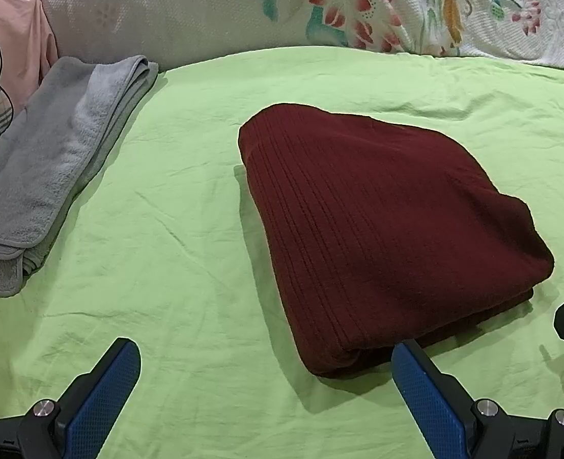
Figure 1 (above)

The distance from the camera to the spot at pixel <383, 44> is 21.0 inches.
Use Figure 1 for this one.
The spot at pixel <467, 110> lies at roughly 16.5 inches from the camera.
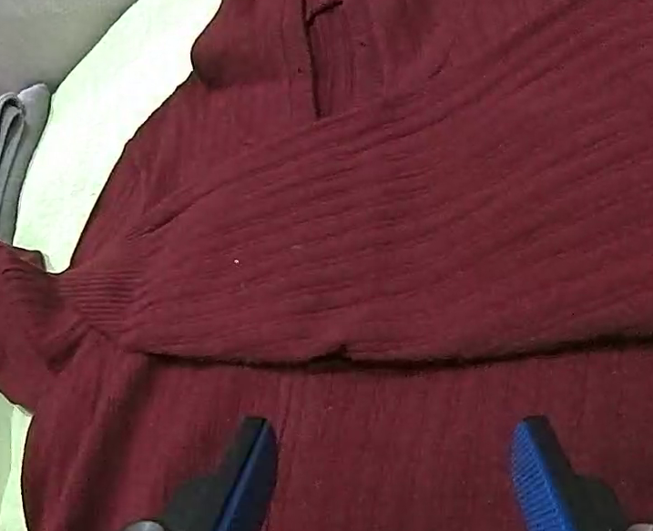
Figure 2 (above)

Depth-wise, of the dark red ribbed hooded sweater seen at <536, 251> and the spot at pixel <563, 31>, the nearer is the dark red ribbed hooded sweater seen at <536, 251>.
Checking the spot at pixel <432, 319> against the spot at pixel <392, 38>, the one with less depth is the spot at pixel <432, 319>.
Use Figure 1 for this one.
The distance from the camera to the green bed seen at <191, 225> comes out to 12.2 inches.
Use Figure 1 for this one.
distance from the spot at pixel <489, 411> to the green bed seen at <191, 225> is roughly 11.6 inches
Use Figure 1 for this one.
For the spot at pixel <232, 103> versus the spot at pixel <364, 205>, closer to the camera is the spot at pixel <364, 205>.
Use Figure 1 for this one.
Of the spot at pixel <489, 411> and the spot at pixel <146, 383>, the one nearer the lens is the spot at pixel <489, 411>.
